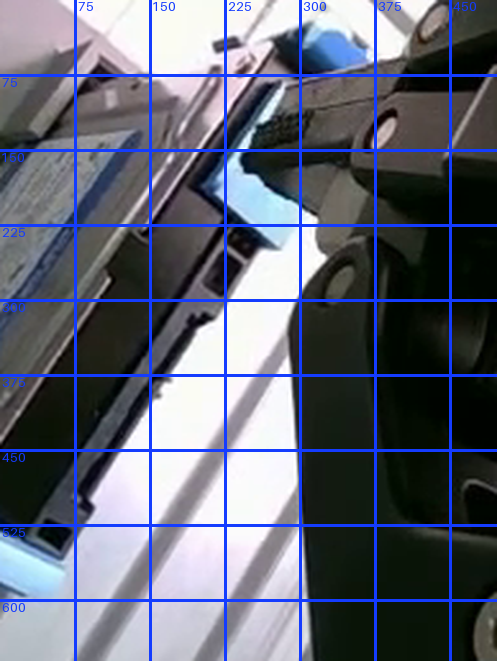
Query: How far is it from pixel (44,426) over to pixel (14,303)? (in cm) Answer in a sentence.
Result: Measured in 3D, the distance from pixel (44,426) to pixel (14,303) is 4.0 cm.
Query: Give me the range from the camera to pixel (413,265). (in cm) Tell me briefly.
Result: The photo places pixel (413,265) at a depth of 11.1 cm.
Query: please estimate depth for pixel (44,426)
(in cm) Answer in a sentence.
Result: In this image, the depth of pixel (44,426) is roughly 18.2 cm.
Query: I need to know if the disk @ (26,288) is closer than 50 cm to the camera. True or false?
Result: true
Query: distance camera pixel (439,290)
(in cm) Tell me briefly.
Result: The distance from the camera to pixel (439,290) is 10.9 cm.
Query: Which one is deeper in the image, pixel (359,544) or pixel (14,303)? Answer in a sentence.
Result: When pixel (14,303) and pixel (359,544) are compared by camera distance, the farther is pixel (14,303).
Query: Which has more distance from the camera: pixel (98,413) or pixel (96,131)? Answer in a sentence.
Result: Of pixel (96,131) and pixel (98,413), the one with the larger depth is pixel (96,131).
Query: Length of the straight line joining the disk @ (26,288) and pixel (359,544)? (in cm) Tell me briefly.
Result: Straight-line distance, the disk @ (26,288) to pixel (359,544): 13.4 cm.
